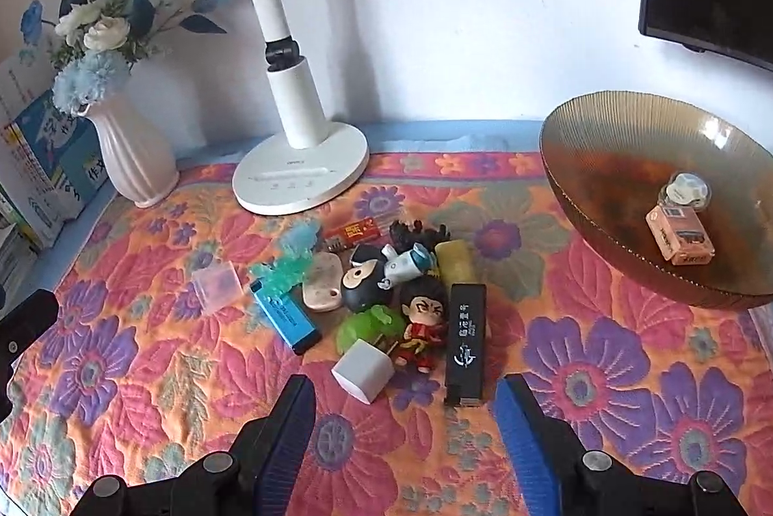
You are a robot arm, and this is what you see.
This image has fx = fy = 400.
**Give me the range from the camera to the blue lighter. Measure in inches. It may not be in the frame, in which case answer "null".**
Its depth is about 11.4 inches.

**Point to a small orange box. It may not be in the frame, in which case answer "null".**
(681, 236)

**Would a ruler show the white cube as wider than 2 inches? It may not be in the frame, in which case answer "null".**
No.

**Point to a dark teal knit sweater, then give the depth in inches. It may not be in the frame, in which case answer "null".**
null

